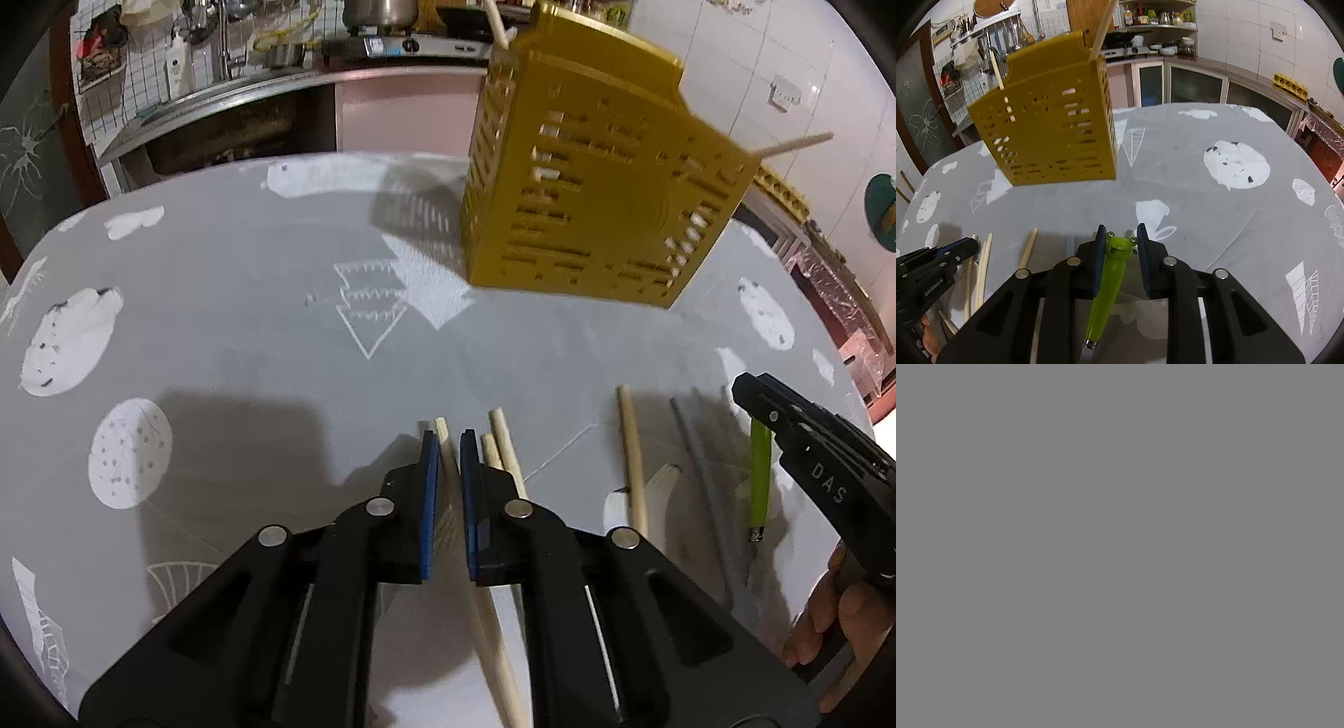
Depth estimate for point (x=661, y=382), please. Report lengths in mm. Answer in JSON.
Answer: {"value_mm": 168}
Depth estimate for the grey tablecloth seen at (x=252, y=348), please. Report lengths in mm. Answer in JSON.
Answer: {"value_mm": 146}
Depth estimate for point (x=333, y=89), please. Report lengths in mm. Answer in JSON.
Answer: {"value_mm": 645}
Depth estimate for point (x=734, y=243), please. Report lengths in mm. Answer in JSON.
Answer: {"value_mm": 303}
